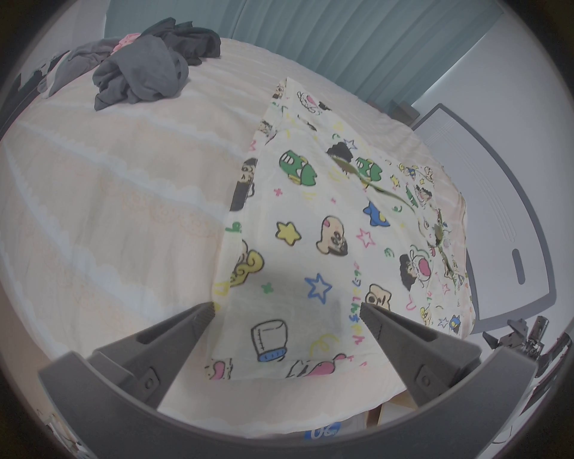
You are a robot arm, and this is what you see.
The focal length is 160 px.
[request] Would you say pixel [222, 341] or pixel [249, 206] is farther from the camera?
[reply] pixel [249, 206]
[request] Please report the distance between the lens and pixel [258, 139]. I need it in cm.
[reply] 15.9
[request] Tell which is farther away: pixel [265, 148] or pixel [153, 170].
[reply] pixel [265, 148]
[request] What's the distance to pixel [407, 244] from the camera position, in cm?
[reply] 19.5
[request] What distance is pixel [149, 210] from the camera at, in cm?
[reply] 9.0
